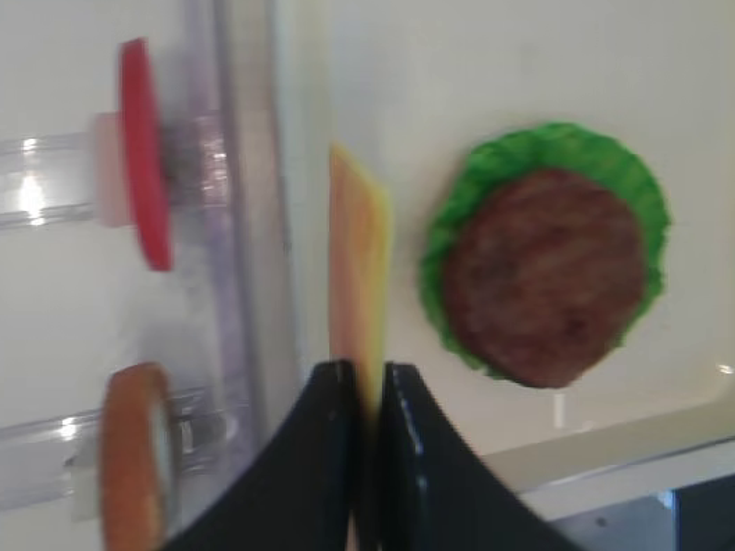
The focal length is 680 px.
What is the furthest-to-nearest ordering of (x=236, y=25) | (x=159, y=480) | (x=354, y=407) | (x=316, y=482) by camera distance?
(x=236, y=25), (x=159, y=480), (x=354, y=407), (x=316, y=482)

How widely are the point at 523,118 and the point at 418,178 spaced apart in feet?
0.189

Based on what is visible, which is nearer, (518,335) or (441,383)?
(518,335)

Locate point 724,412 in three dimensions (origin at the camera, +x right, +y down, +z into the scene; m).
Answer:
(0.190, 0.073, 0.373)

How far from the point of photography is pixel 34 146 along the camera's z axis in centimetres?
26.8

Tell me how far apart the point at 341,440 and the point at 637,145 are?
0.290 m

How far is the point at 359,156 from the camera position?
0.303 m

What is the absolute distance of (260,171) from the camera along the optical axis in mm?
289

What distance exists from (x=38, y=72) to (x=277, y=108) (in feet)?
0.308

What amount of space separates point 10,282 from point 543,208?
0.718ft

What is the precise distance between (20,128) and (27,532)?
0.168 meters

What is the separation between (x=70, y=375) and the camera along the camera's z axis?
11.30 inches

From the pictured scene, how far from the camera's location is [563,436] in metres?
0.360

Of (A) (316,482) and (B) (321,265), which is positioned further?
(B) (321,265)

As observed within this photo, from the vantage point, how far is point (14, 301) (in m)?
0.277

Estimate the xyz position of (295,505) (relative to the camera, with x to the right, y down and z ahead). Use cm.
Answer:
(-0.8, 2.5, 7.6)

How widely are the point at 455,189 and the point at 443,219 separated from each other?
0.014 m

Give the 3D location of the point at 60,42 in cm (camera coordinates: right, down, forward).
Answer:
(-12.1, -9.2, 26.4)

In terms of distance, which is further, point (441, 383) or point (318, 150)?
point (441, 383)

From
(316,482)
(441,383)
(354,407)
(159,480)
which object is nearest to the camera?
(316,482)

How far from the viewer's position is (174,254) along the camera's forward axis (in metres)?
0.291

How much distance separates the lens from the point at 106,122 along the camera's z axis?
0.768ft

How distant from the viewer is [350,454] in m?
0.107
